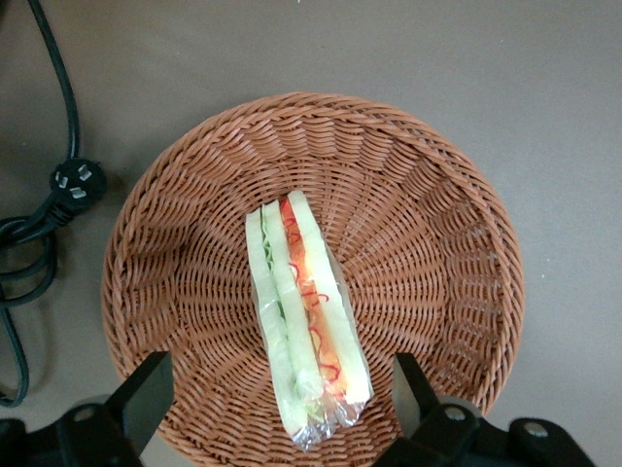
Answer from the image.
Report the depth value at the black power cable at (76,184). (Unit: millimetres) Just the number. 276
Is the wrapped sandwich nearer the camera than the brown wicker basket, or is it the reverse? wrapped sandwich
